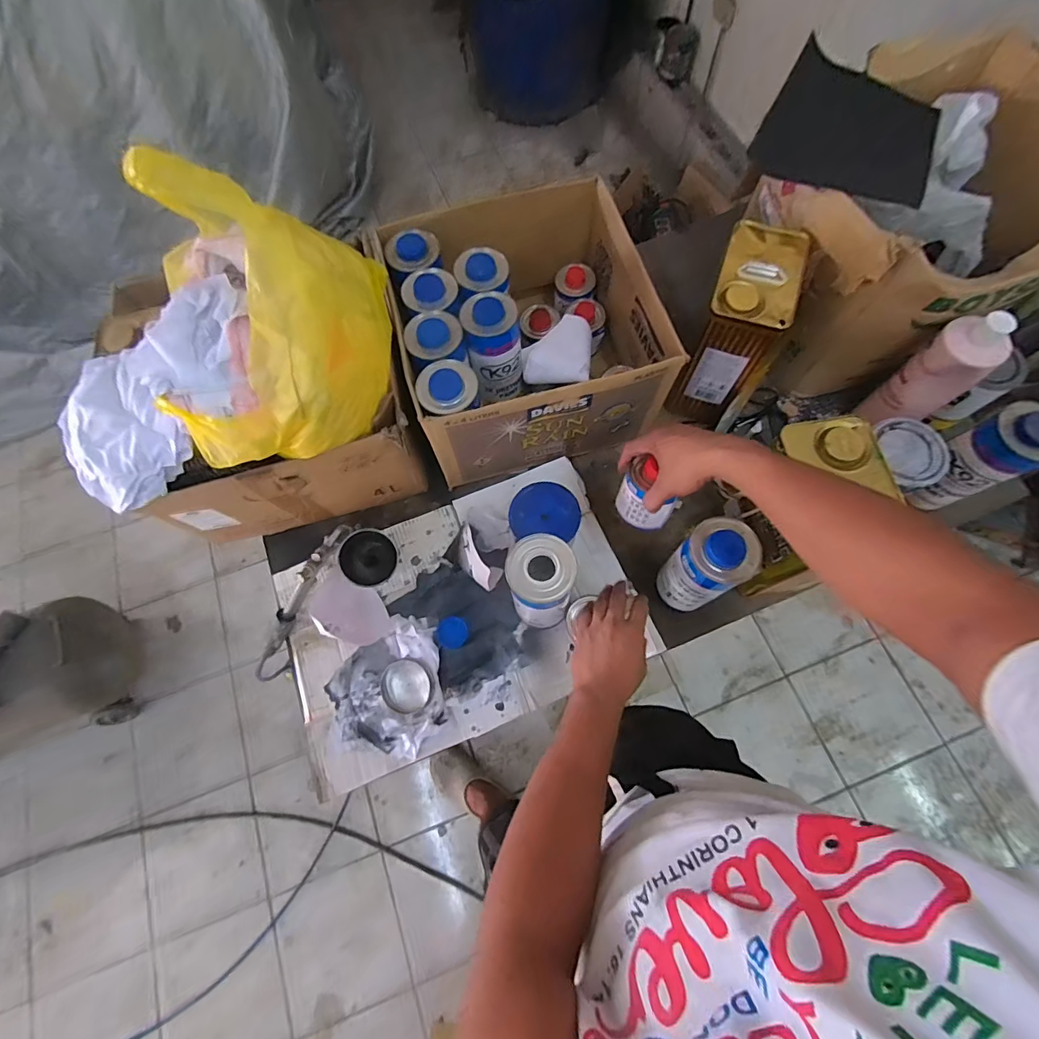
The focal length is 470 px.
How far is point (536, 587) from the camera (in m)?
0.59
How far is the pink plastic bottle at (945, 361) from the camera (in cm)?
68.0
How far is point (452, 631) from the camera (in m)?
0.69
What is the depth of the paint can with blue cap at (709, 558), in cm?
61.8
